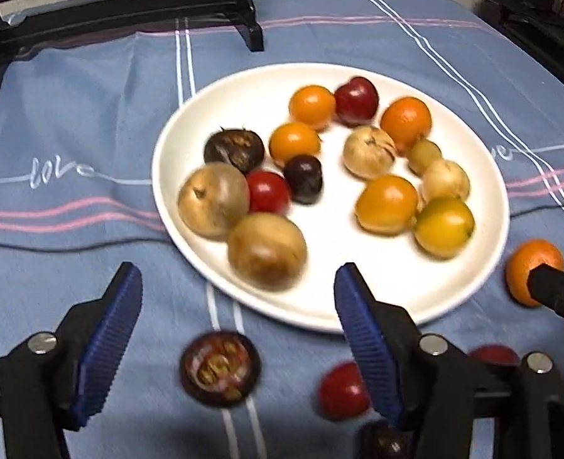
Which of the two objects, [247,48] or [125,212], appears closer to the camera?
[125,212]

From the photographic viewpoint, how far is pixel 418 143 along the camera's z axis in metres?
0.28

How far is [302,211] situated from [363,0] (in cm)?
44.3

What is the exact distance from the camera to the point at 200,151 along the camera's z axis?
28.1cm

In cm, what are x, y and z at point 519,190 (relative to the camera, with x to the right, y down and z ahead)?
(21.0, -2.5, 29.2)

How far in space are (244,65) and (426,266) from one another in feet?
0.98

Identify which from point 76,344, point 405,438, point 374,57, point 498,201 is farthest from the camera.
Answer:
point 374,57

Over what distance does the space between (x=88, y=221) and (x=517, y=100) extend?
45.8 cm

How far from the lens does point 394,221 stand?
0.779 ft

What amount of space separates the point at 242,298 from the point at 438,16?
55.2 centimetres

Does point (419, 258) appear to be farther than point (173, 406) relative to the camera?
Yes

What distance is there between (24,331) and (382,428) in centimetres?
20.2

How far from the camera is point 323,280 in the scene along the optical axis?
0.763ft

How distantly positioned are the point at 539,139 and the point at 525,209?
116mm

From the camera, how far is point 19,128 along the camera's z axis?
0.29 metres

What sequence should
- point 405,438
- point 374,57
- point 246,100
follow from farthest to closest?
point 374,57 > point 246,100 > point 405,438

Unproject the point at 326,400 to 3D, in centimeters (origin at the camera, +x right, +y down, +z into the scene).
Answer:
(2.3, 8.4, 17.4)

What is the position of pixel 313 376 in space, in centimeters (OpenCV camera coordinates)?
(1.8, 8.0, 19.8)

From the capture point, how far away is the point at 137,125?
12.32 inches

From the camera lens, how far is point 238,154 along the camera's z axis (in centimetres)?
25.8

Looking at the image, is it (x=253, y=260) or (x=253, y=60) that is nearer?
(x=253, y=260)

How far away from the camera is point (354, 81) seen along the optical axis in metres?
0.30

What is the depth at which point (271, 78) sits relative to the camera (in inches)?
12.84
